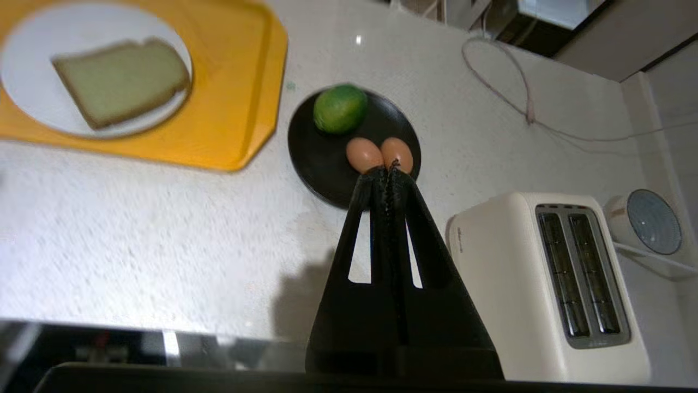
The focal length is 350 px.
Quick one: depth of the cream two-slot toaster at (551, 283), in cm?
35.4
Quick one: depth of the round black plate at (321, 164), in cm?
49.4
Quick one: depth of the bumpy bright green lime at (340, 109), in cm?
46.6
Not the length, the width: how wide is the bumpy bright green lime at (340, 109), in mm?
73
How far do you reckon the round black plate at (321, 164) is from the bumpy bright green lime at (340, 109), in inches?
3.1
